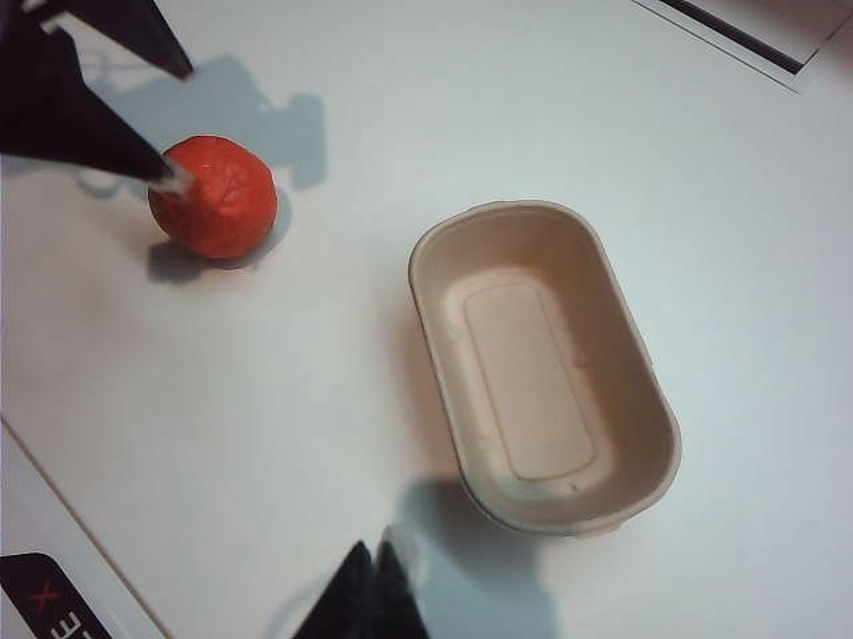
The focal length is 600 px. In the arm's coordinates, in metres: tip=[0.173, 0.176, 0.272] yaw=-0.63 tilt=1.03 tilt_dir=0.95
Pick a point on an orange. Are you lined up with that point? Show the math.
Orange: pixel (215, 196)
Going straight down, the gripper lands at: (431, 612)
Error right in the image: about -0.126 m
Error up in the image: about 0.212 m
Image right, in the arm's axes = (cos(yaw), sin(yaw)) = (cos(-0.63), sin(-0.63)) = (0.808, -0.589)
Image up, in the arm's axes = (-sin(yaw), cos(yaw)) = (0.589, 0.808)
Move = error right * image right + error up * image up = -0.126 * (0.808, -0.589) + 0.212 * (0.589, 0.808) = (0.023, 0.246) m
Goal = tip + move = (0.173, 0.176) + (0.023, 0.246) = (0.196, 0.422) m
Length of the move = sqrt(0.023^2 + 0.246^2) = 0.247 m
Lined up (within 0.02 m)? 0.247 >= 0.02, so no
